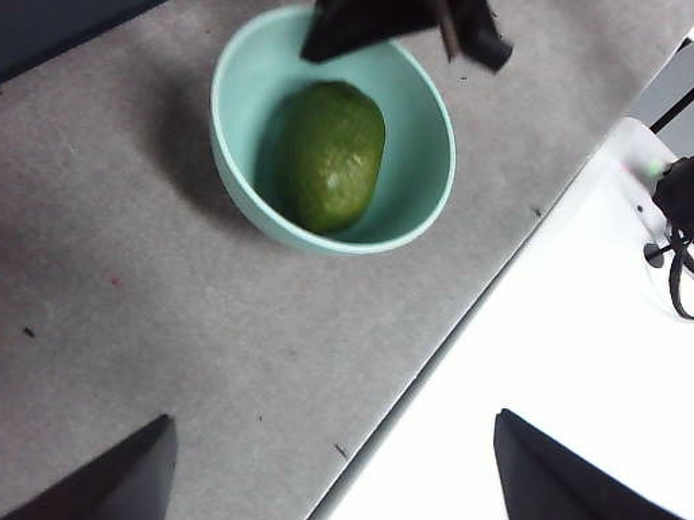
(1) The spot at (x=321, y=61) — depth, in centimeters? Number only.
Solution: 32.4
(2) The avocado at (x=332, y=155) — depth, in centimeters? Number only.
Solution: 30.9
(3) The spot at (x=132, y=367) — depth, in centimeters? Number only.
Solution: 28.5
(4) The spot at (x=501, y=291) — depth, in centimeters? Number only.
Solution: 39.2
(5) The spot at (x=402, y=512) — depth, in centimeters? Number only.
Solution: 31.6
